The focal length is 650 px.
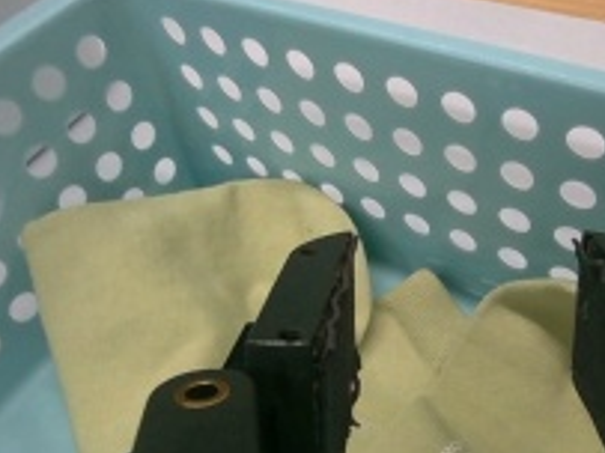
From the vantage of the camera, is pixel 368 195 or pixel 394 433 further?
pixel 368 195

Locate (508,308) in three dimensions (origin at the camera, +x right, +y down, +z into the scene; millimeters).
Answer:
(52, 21, 157)

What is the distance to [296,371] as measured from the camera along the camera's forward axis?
0.073 metres

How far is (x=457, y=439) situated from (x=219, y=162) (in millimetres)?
127

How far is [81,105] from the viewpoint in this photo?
0.644 ft

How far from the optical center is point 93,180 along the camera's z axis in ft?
0.678

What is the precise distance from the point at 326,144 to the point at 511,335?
0.073 m

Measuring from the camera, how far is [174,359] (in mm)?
175

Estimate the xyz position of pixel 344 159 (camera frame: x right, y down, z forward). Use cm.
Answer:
(1.2, -1.9, 18.4)

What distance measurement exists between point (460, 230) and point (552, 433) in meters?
0.058

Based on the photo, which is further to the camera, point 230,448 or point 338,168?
point 338,168

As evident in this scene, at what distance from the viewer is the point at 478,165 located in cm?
15.3

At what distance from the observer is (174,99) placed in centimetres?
21.4

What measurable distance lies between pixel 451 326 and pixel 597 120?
0.240 ft

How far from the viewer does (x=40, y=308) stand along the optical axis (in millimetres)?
188

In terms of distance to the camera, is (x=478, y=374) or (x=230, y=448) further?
(x=478, y=374)

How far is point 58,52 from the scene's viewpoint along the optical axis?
0.187 m

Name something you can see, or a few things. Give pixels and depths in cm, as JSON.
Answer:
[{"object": "cloths", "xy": [186, 290], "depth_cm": 18.5}]
